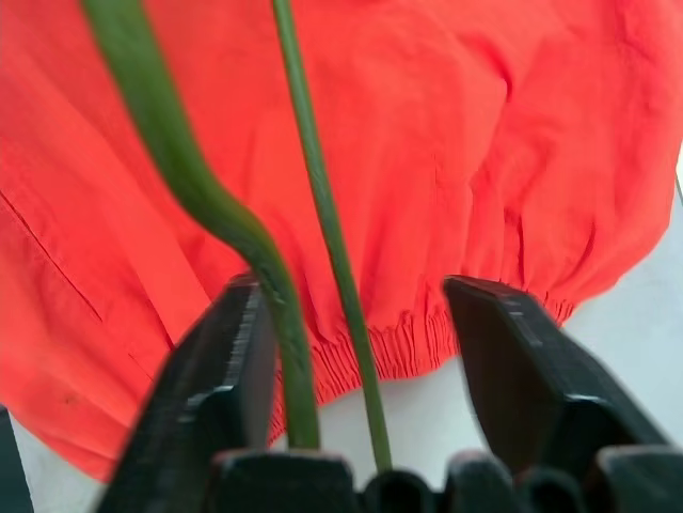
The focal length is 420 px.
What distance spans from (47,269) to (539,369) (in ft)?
0.604

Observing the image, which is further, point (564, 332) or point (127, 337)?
point (127, 337)

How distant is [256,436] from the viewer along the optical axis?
6.7 cm

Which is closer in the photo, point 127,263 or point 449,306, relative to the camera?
point 449,306

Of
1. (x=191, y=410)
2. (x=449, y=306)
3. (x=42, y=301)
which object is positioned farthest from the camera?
(x=42, y=301)

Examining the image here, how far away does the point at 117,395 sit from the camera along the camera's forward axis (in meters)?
0.176

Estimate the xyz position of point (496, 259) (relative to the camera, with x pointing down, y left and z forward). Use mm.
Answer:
(2, -75, 196)

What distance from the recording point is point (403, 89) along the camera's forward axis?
18.3 cm

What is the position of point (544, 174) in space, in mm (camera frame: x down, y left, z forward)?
(-39, -101, 202)

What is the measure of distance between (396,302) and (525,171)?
0.092 meters

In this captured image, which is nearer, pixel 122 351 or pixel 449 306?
pixel 449 306

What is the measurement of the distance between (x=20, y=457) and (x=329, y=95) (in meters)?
0.201

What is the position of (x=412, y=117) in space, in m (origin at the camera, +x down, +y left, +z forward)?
(-0.060, -0.033, 0.183)

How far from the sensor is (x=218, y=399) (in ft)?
0.198

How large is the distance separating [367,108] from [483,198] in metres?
0.069

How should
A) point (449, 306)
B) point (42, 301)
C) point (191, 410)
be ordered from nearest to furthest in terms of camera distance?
point (191, 410) → point (449, 306) → point (42, 301)

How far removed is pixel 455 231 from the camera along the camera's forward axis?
187mm

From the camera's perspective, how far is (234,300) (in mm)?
77

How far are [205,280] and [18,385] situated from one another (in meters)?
0.085

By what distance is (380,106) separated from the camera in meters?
0.179

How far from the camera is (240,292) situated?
3.12 inches

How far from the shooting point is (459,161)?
186mm

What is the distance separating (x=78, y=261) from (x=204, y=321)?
0.434 feet
